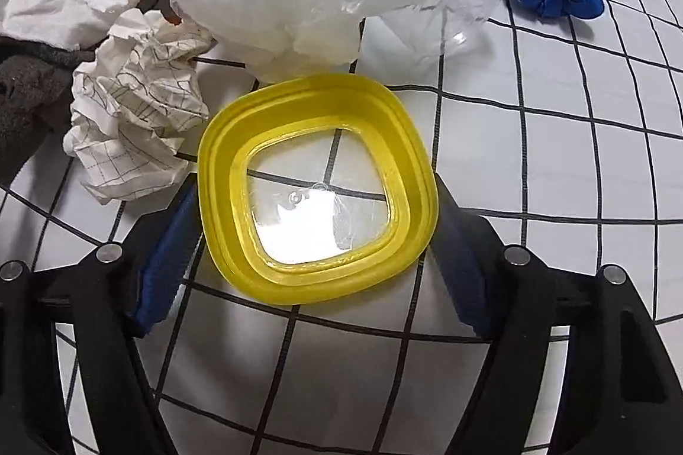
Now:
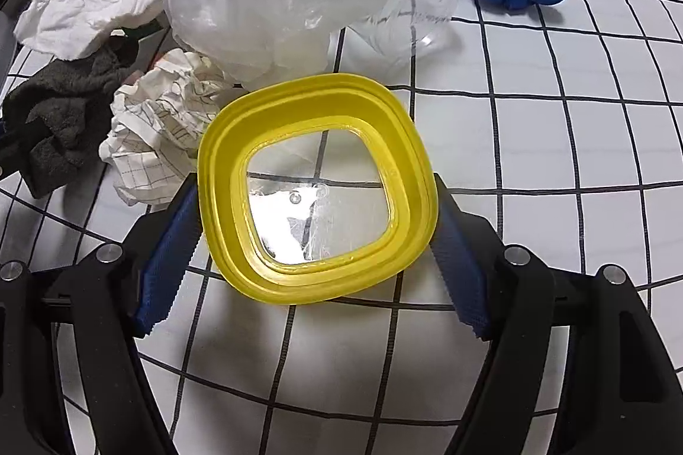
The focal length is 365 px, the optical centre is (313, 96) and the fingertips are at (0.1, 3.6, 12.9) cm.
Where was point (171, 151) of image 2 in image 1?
[137, 134]
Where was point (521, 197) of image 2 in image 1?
[546, 224]
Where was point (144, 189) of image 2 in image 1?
[115, 184]
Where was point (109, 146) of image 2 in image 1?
[73, 137]
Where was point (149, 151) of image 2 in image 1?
[110, 139]
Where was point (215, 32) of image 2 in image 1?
[223, 4]
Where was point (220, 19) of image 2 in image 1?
out of view
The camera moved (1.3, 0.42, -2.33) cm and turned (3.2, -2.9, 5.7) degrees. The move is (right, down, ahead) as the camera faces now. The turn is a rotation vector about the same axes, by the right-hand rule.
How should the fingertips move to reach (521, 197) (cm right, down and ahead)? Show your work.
Same point in image 1: (546, 224)
Lens distortion: too large to triangulate
Depth ≈ 12.9 cm
Right of the camera ≈ 8.6 cm
Down from the camera ≈ 4.2 cm
Offset = (right, down, depth) − fingertips = (8.6, 4.2, 12.9) − (0.1, 3.6, 12.9) = (8.5, 0.6, 0.0) cm
Would the fingertips close on that exact spot? no
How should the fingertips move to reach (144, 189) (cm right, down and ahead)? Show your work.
Same point in image 1: (115, 184)
Lens distortion: large, but it mostly cancels out here
Without the rotation = (115, 184) rotated by (-3.2, 2.9, -5.7) degrees = (146, 222)
Parallax in y = 222 − 189 = 33 px
Pixels from centre = 222 − 96 = 126 px
Depth = (focal length × move down − pixels from centre × move ahead) / parallax = (365 × 0.42 − 126 × (-2.33)) / 33 = (153.3 − (-293.58)) / 33 = 446.88 / 33 = 13.5 cm
Right of the camera ≈ -6.9 cm
Down from the camera ≈ 3.8 cm
Offset = (right, down, depth) − fingertips = (-6.9, 3.8, 13.5) − (0.1, 3.6, 12.9) = (-7.0, 0.2, 0.6) cm
Would the fingertips close on that exact spot? no
